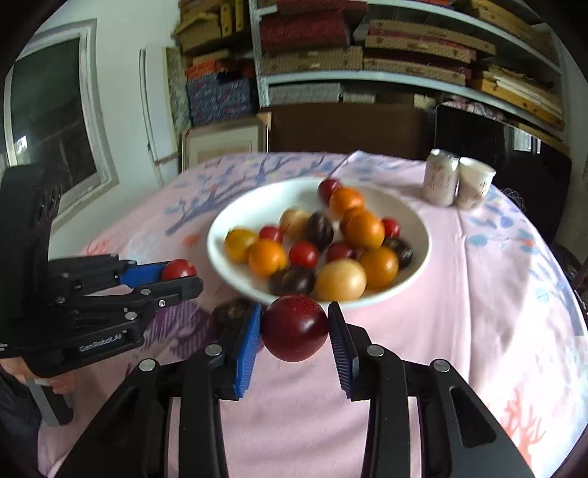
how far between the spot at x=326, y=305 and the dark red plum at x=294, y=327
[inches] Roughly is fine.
approx. 2 inches
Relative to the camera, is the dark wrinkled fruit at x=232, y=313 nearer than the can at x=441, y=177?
yep
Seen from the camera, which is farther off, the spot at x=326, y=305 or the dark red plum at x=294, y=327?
the spot at x=326, y=305
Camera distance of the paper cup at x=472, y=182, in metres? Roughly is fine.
approx. 0.28 metres
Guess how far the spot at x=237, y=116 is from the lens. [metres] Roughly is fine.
approx. 1.23 metres
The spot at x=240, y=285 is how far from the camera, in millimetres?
approx. 181 millimetres
